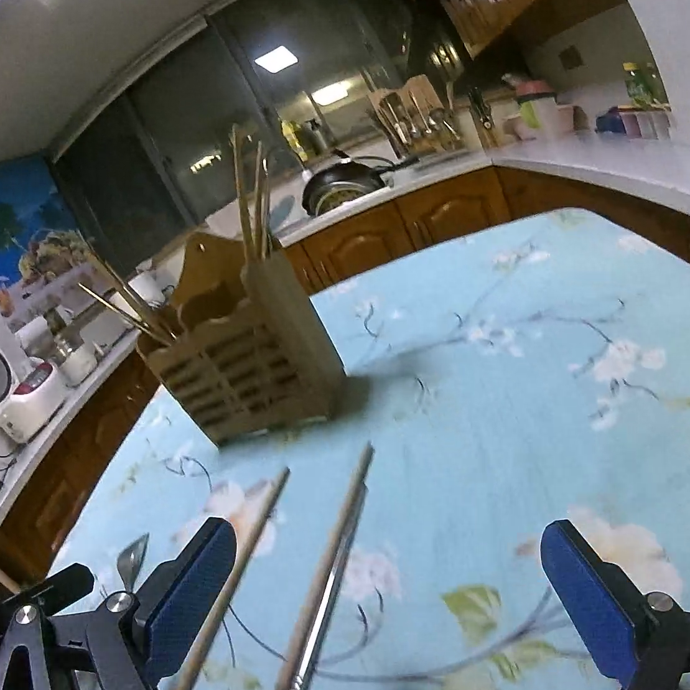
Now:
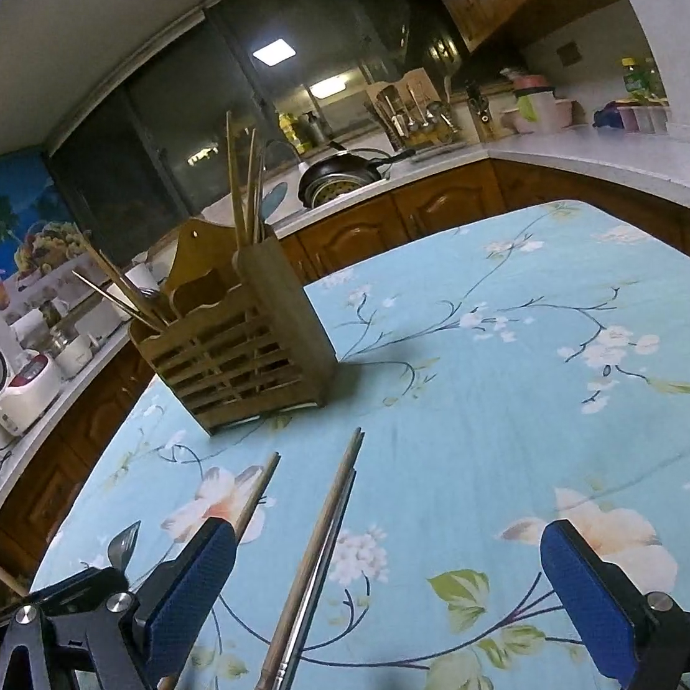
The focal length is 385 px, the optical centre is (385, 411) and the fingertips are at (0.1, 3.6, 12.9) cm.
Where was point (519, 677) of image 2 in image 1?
out of view
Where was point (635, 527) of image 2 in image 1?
[644, 543]
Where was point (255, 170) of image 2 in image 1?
[262, 185]
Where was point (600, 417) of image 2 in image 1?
[609, 433]
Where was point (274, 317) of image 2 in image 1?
[283, 333]
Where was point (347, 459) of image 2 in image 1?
[358, 474]
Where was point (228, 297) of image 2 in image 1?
[237, 312]
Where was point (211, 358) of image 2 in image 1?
[219, 371]
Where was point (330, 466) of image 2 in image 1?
[341, 482]
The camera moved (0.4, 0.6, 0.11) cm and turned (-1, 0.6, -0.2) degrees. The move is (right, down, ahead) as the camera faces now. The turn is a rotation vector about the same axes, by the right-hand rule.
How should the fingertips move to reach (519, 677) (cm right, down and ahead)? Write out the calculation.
Same point in image 1: out of view, so can't triangulate
Estimated depth ~ 11.1 cm
Right of the camera ~ 5.0 cm
Down from the camera ~ 9.9 cm
From the fingertips = (right, down, depth) - fingertips = (5.0, 9.9, 11.1) - (0.1, 3.6, 12.9) = (4.9, 6.3, -1.8) cm
If I closed now, would that point be between the fingertips? no
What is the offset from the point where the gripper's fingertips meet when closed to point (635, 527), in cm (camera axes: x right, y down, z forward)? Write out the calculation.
Same point in image 1: (644, 543)
Lens distortion: too large to triangulate
Estimated depth ~ 13.3 cm
Right of the camera ~ 10.7 cm
Down from the camera ~ 4.9 cm
From the fingertips = (right, down, depth) - fingertips = (10.7, 4.9, 13.3) - (0.1, 3.6, 12.9) = (10.6, 1.3, 0.4) cm
If I closed now, would that point be between the fingertips? no
